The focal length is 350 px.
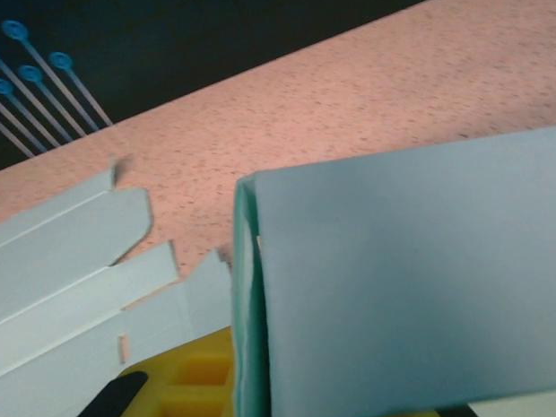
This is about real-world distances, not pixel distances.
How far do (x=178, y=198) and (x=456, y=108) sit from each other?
23.7 centimetres

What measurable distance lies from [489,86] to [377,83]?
90mm

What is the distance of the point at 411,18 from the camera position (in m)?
0.378

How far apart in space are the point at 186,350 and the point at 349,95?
29.5 cm

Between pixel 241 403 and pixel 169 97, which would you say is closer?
pixel 241 403

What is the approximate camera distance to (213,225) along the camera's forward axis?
0.873 feet

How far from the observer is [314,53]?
0.391 m

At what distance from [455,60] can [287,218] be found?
322mm

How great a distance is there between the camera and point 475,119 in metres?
0.257

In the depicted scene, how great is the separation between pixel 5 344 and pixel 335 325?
0.971 ft

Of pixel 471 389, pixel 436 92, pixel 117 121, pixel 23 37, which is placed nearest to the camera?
pixel 471 389

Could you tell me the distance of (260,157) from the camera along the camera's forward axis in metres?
0.302

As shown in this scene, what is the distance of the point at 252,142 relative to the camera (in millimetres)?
318

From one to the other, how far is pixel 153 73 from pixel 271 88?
137 millimetres

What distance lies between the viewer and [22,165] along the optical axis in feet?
1.396

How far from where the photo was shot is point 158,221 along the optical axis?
0.940 feet

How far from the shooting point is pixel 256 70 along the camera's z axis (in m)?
0.403

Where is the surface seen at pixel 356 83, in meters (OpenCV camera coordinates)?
(0.074, -0.118, 0.329)

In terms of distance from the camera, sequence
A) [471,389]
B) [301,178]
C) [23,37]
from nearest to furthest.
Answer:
1. [471,389]
2. [301,178]
3. [23,37]

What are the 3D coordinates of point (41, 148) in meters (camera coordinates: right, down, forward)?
(-0.292, -0.074, 0.426)

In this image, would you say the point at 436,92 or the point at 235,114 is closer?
the point at 436,92

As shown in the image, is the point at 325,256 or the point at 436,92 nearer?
the point at 325,256

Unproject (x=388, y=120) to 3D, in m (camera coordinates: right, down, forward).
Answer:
(0.090, -0.071, 0.283)
